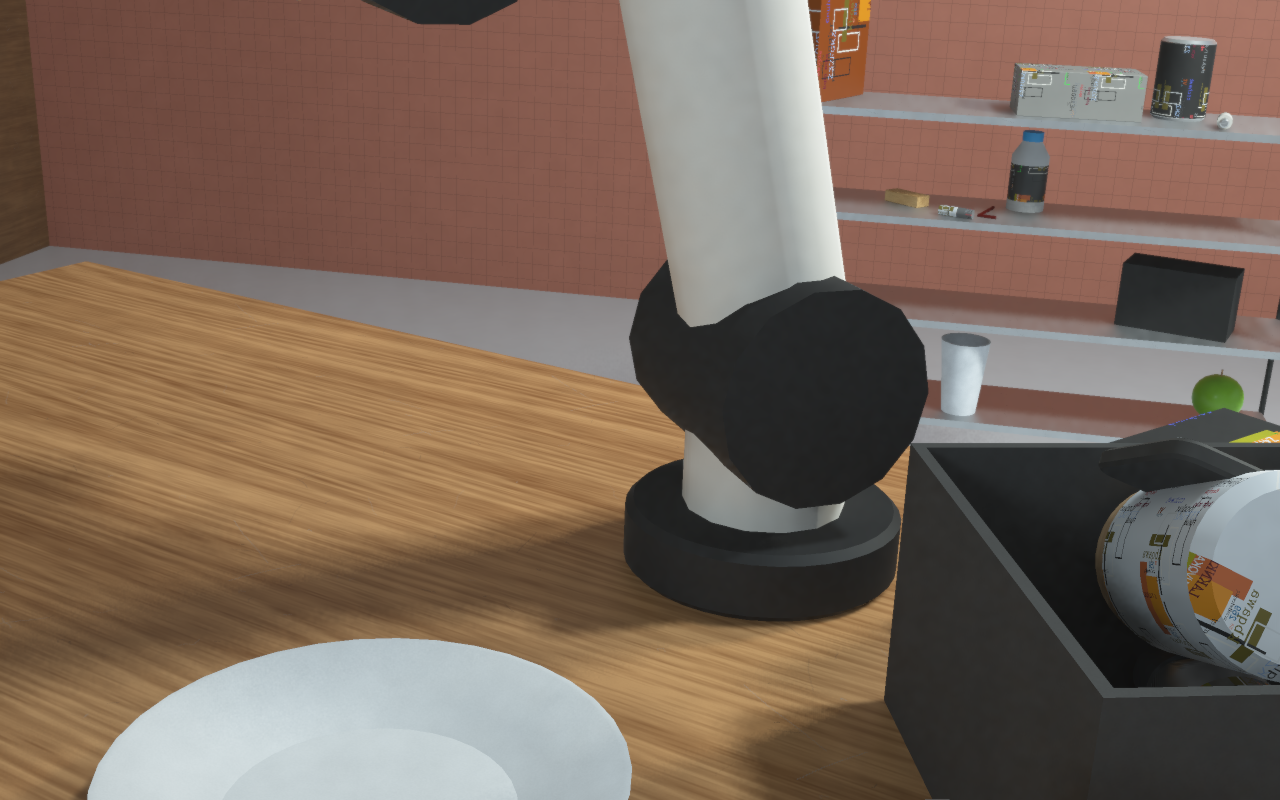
The camera sees the jar located at <1200, 570> at a depth of 49.5 centimeters.
The point at <794, 38> has a depth from the camera of 64.2 centimeters.
For the point at <238, 364> versus the point at <1130, 506>, closer to the camera is the point at <1130, 506>.
The scene depth at the point at <921, 22> is 352.8 centimeters.
The depth of the point at <758, 257> is 66.8 centimeters.
The distance from the camera to the point at <703, 392> is 68.2 centimeters.
From the look of it, the point at <993, 516> is 61.2 centimeters from the camera.
The point at <794, 38> and the point at <921, 22> are 304.2 centimeters apart.
